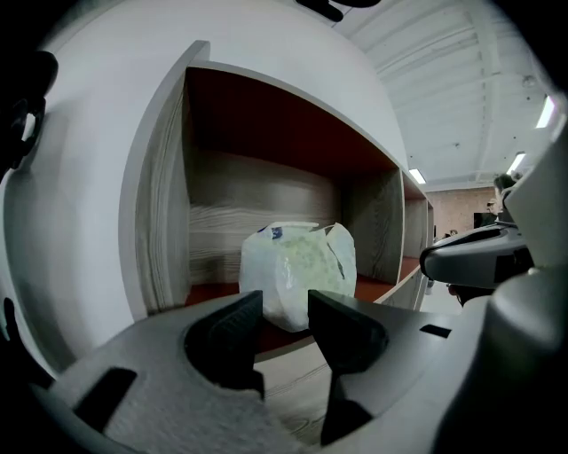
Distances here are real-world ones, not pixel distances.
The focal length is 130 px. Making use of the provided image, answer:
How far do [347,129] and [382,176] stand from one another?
14.1 centimetres

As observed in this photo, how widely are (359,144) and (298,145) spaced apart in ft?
0.263

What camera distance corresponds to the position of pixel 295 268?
107mm

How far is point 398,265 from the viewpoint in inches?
7.08

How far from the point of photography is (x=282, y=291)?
10.1 cm

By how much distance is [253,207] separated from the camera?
0.202m

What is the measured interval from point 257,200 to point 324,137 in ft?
0.423

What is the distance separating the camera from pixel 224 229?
0.599 feet

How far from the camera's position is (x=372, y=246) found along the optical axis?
0.746ft

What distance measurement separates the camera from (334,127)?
11.9 cm

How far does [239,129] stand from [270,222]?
5.42 inches

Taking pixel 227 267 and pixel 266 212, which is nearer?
pixel 227 267

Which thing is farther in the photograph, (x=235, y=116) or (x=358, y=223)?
(x=358, y=223)

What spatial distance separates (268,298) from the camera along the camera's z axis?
0.103 metres

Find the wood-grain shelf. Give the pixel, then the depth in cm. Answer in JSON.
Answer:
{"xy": [163, 204], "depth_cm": 8.2}

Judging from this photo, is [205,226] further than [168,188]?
Yes

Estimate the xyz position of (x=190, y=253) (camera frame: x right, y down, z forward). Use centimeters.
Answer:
(-13.0, 3.6, 16.0)

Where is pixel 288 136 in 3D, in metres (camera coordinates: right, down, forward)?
(0.004, -0.110, 0.146)
